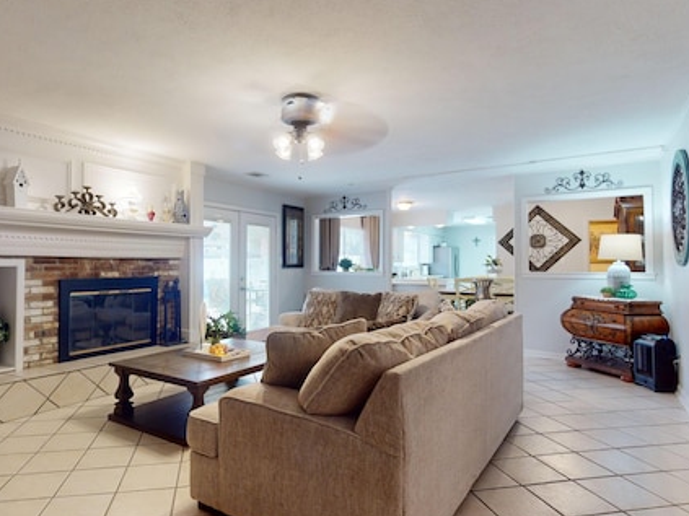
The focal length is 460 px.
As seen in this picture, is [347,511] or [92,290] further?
[92,290]

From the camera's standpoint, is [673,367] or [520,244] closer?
[673,367]

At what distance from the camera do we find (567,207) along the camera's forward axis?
6685 mm

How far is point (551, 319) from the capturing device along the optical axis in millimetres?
5685

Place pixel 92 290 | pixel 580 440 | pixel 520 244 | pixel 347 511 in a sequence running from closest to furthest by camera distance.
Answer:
pixel 347 511 < pixel 580 440 < pixel 92 290 < pixel 520 244

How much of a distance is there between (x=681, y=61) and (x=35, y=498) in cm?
419

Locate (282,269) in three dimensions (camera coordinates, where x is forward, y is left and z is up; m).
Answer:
(6.93, 0.98, -0.17)

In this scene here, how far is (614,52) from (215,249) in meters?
4.56

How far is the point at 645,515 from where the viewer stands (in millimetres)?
2269

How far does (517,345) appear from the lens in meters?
3.33

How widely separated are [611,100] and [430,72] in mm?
1484

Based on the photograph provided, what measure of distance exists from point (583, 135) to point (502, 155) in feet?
2.55

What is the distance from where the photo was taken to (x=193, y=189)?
4.89 m

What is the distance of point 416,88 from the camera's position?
118 inches

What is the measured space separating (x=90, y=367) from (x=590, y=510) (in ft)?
11.8

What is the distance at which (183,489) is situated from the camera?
2.27m

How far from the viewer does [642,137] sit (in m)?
4.47

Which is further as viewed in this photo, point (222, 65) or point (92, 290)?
point (92, 290)

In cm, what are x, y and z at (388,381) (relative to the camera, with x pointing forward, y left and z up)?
(160, -14, -43)

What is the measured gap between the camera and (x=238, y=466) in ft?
6.28

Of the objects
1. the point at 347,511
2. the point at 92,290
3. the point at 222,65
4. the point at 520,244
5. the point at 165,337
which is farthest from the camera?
the point at 520,244

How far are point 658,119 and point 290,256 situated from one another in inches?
186

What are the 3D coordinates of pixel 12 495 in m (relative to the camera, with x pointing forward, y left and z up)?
(2.11, 1.66, -1.18)
